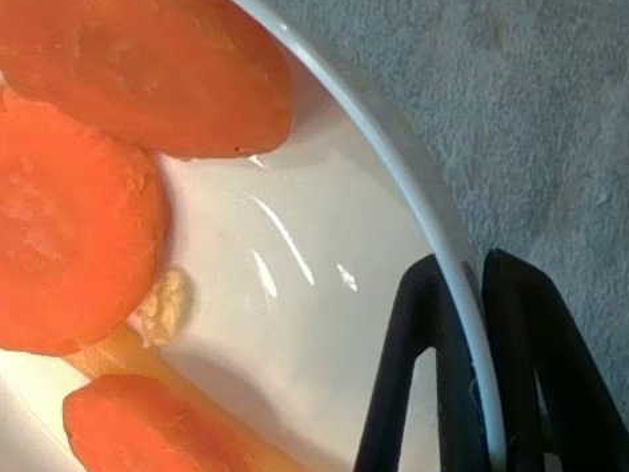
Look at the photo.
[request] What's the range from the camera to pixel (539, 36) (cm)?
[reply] 73.7 cm
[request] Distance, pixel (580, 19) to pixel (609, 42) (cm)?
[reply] 3.1 cm
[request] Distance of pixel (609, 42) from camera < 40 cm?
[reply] Nope
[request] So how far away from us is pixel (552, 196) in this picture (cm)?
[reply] 74.9 cm
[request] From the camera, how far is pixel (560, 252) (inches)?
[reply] 29.4 in
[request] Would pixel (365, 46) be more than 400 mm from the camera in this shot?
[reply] Yep
